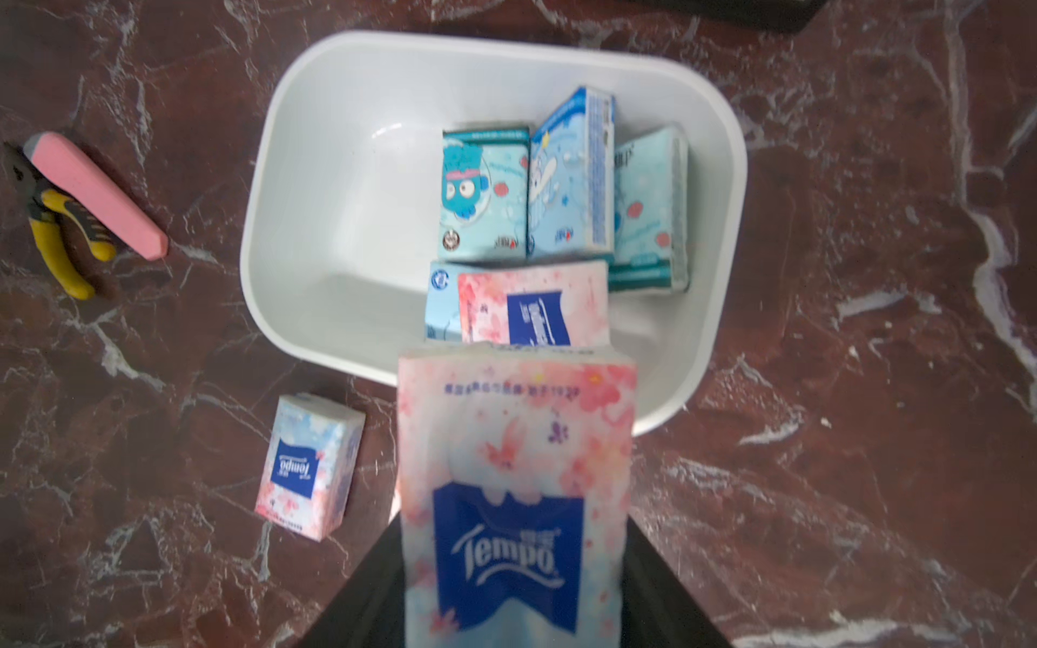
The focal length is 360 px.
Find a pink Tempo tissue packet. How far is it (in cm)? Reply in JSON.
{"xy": [516, 419], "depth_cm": 7.3}
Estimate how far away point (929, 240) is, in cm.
20.0
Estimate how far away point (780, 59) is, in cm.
21.5
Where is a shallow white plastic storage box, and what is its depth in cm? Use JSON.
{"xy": [369, 98], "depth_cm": 22.6}
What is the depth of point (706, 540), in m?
0.216
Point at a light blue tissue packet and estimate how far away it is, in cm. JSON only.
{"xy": [570, 144], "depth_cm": 17.9}
